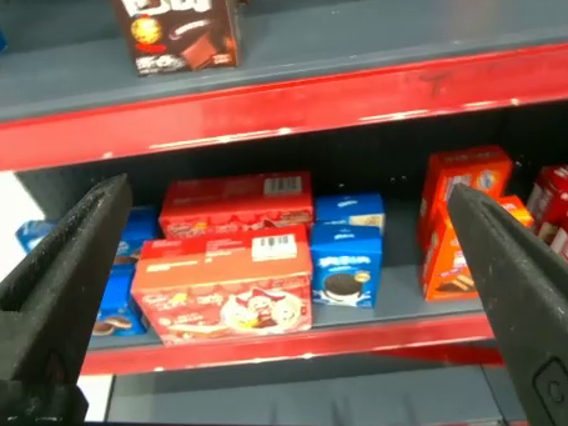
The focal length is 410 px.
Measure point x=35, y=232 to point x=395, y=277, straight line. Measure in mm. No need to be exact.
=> 586
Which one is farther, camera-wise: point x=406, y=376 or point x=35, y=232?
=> point x=406, y=376
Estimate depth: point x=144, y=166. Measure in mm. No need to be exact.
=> 704
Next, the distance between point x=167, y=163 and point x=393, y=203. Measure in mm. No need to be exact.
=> 399
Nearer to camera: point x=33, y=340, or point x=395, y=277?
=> point x=33, y=340
